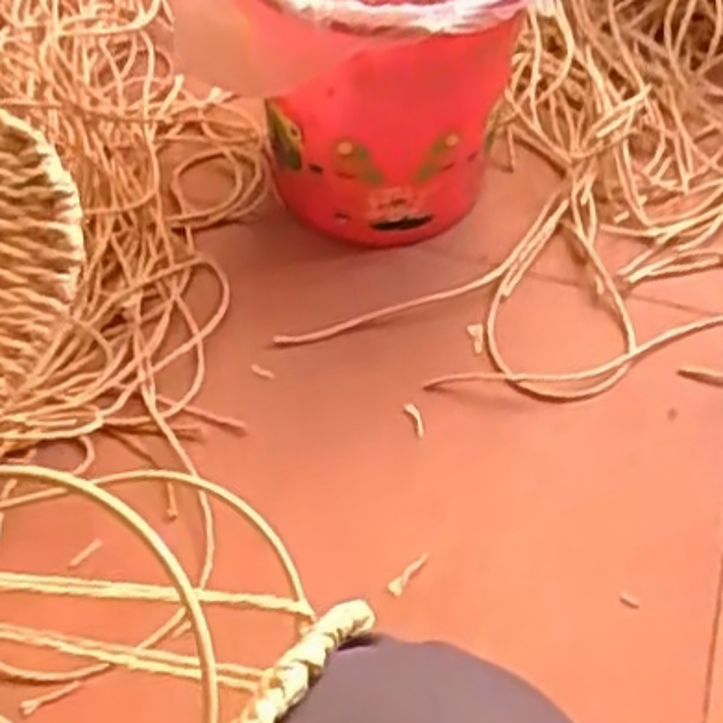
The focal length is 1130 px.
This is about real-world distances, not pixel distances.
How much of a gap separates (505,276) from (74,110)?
387mm

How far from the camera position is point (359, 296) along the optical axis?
93.9 centimetres

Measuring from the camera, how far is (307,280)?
95.7cm

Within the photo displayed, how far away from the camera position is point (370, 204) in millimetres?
932

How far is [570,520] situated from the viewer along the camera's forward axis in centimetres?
84.1

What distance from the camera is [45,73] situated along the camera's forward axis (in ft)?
3.08

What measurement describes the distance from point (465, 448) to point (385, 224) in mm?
210

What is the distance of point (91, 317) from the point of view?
2.986 ft

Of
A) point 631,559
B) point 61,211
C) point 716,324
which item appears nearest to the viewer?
point 61,211

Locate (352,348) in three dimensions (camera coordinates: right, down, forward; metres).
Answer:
(-0.008, -0.010, 0.917)

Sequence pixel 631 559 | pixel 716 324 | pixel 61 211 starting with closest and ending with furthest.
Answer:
pixel 61 211
pixel 631 559
pixel 716 324

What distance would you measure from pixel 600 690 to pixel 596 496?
0.14 m

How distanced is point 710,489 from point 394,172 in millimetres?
343

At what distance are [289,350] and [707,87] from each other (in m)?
0.45

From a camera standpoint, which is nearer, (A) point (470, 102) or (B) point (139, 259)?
(A) point (470, 102)

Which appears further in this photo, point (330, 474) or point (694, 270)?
point (694, 270)

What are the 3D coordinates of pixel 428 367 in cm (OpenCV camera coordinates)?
(5.3, 0.5, 90.1)

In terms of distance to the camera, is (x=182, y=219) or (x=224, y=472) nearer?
(x=224, y=472)

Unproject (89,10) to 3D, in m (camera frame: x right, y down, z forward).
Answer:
(-0.264, -0.341, 1.101)

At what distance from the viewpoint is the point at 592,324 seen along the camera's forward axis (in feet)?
3.05

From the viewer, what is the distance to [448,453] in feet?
2.85

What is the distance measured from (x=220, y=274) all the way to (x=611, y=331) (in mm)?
325

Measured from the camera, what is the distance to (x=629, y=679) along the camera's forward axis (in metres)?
0.78
